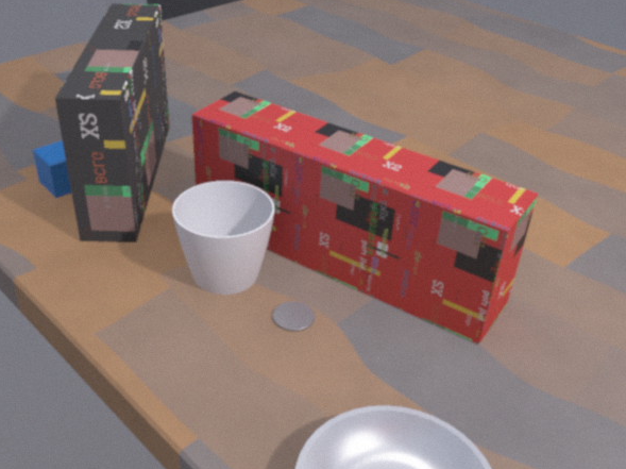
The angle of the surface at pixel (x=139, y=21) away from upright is 90°.
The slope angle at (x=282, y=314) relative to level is 0°.
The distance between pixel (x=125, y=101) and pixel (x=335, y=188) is 0.136 m.
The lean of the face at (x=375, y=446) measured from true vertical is 55°.
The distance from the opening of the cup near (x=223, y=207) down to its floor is 0.046 m.
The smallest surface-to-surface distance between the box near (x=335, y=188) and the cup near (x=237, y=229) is 0.005 m.
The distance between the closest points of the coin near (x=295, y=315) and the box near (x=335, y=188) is 0.031 m.
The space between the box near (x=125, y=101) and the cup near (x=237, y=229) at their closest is 0.038 m.
